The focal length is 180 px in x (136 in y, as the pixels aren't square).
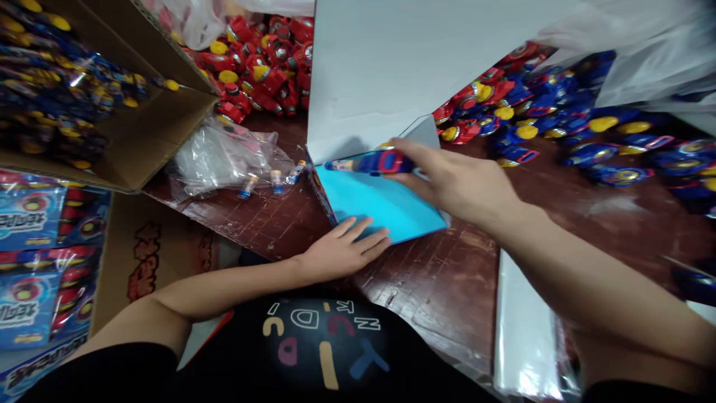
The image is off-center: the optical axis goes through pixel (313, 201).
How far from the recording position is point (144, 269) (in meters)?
0.56

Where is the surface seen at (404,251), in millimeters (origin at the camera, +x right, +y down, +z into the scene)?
(193, 139, 370)

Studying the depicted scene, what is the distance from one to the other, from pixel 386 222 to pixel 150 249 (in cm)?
74.2

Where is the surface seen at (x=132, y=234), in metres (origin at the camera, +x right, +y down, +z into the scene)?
(-0.546, 0.130, 0.529)

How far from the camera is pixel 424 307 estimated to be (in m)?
0.35

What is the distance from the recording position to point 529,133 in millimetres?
391

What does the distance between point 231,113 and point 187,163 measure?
16.9 centimetres

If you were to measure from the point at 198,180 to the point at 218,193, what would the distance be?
2.11 inches

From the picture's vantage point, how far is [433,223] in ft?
1.07

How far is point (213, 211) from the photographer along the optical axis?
14.75 inches

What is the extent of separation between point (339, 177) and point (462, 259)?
350 mm

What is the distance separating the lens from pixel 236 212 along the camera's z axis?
0.38 metres

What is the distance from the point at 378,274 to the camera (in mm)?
359

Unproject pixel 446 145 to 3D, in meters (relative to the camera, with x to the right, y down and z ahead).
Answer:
(0.330, -0.185, 0.435)

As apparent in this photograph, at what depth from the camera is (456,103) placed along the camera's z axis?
1.201 feet

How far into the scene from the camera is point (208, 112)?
0.37 meters

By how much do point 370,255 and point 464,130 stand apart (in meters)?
0.41

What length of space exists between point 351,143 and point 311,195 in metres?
0.16
